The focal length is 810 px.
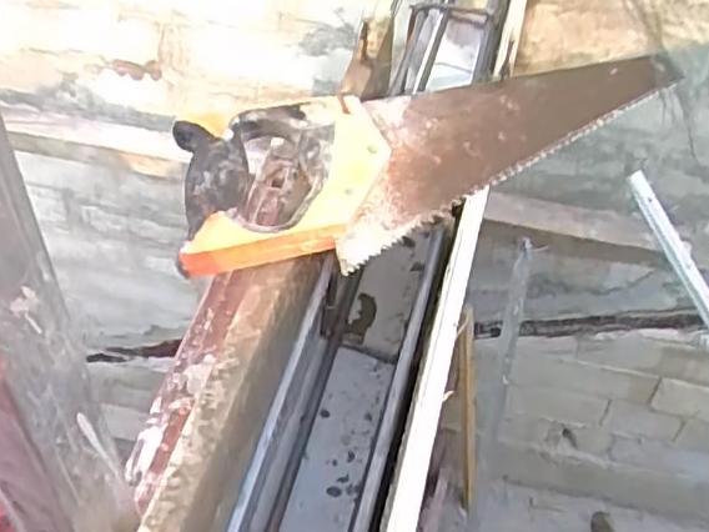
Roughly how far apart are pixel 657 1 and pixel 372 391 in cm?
182.8

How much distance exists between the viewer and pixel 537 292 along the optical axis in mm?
2818

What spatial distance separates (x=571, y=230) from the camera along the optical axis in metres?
2.092

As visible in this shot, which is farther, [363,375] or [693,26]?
[693,26]

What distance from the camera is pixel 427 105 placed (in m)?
0.556

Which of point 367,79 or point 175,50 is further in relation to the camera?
point 175,50

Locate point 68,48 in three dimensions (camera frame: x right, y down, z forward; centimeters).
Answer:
(-86.6, -65.8, 242.9)

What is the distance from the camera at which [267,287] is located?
17.43 inches

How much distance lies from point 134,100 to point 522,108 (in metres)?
2.158

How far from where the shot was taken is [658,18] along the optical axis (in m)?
2.095

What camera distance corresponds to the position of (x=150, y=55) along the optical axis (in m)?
2.336

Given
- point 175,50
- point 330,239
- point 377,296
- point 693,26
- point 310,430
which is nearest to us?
point 330,239

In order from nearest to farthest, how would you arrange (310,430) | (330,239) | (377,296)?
(330,239) < (310,430) < (377,296)

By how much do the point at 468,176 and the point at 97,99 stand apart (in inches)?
89.71

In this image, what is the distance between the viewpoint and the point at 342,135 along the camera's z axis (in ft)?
1.634

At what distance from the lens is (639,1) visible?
209.1cm

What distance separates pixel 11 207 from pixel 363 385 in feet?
1.278

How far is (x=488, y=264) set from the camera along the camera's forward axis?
8.829ft

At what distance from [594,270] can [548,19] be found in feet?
2.786

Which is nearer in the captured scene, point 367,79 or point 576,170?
point 367,79

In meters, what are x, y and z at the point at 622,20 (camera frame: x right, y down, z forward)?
(0.696, -0.638, 2.131)

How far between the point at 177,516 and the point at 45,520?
0.059 m

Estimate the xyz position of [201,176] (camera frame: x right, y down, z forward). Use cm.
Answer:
(-8.6, -5.0, 45.1)
